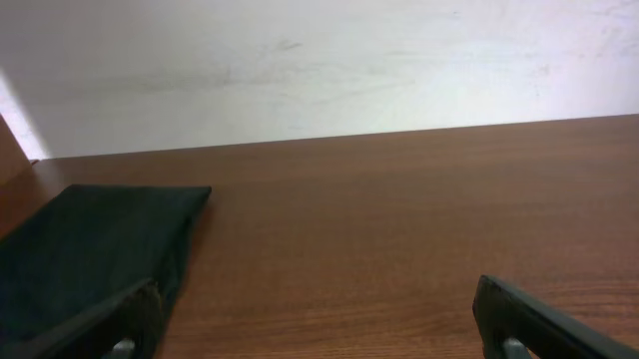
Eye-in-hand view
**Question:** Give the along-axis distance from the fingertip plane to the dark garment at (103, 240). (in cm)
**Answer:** 22.3 cm.

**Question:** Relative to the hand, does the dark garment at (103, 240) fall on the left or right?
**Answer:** Left.

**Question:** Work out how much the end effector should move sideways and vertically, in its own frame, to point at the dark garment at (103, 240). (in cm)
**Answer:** 24.4 cm left / 14.8 cm down.

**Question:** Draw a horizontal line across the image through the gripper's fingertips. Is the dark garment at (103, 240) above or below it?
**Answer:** Above.

